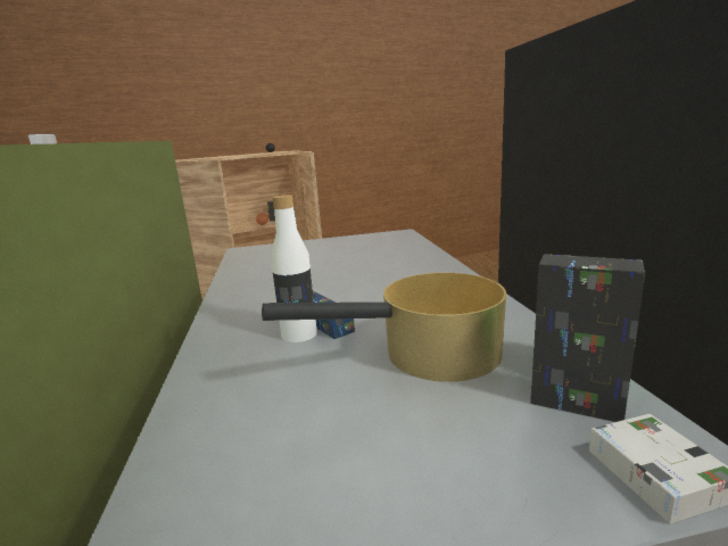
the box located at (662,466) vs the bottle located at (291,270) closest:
box
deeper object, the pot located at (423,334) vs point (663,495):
pot located at (423,334)
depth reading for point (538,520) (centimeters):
36.1
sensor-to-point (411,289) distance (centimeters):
68.9
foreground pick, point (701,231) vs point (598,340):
point (598,340)
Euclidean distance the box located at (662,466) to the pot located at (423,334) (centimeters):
27.0
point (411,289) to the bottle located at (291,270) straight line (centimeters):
19.0
